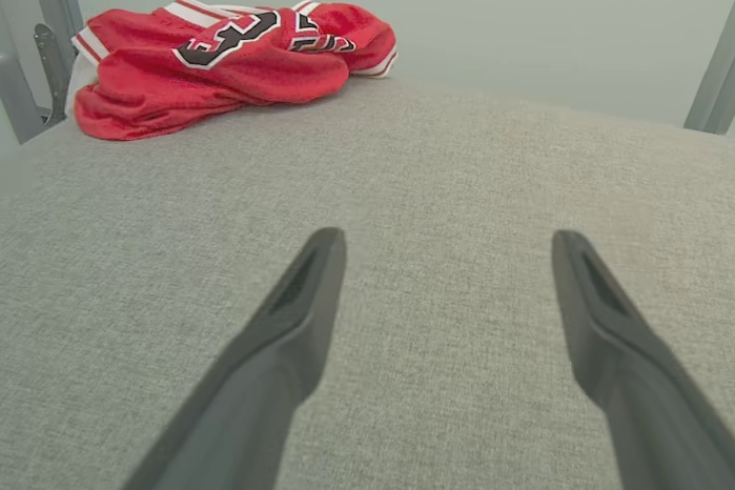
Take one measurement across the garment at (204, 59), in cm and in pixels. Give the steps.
Actual size ≈ 23.8 cm
Edges: (96, 79), (388, 26)
Size in pixels = √((388 − 96)² + (79 − 26)²) = 297 px
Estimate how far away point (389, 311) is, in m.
0.237
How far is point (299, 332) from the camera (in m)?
0.079
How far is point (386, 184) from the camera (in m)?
0.315
